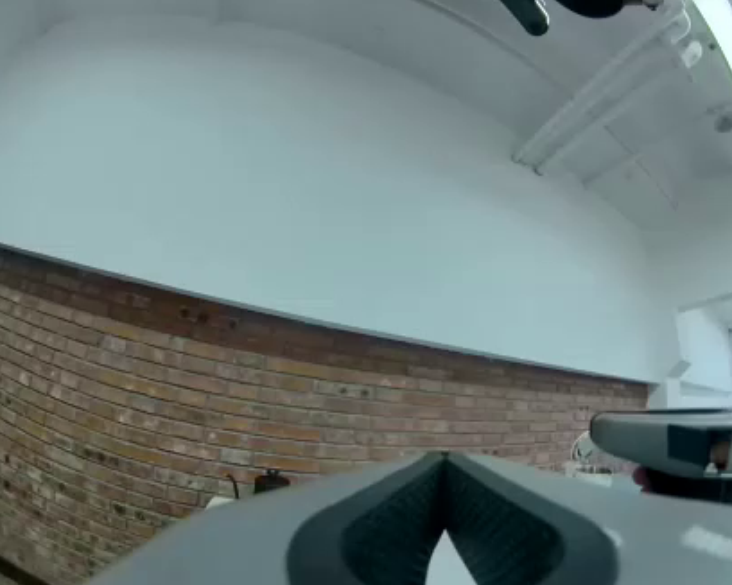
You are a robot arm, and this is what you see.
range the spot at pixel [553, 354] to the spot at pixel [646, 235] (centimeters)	209.4
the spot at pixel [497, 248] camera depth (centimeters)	118.6
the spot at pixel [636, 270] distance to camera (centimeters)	153.4
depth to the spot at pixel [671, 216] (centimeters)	150.0
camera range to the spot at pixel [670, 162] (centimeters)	119.3
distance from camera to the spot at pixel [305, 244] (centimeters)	99.0
